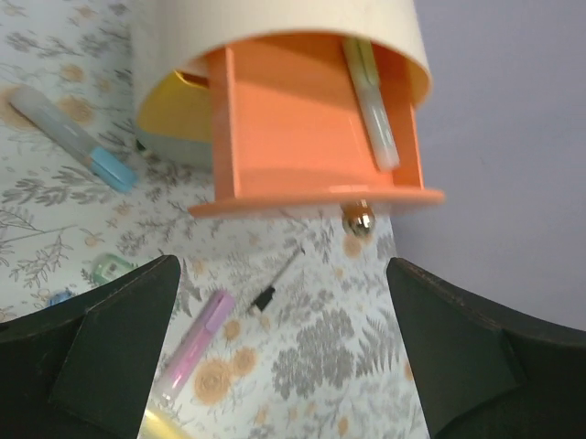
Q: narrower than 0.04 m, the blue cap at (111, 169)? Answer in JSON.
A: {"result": true}
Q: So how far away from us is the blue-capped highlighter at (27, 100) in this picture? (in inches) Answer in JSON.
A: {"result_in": 11.8}
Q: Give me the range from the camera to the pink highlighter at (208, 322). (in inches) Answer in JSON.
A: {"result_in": 14.5}
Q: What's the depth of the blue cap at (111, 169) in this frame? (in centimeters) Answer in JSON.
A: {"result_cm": 33.2}
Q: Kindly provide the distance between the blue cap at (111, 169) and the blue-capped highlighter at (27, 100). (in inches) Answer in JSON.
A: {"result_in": 3.3}
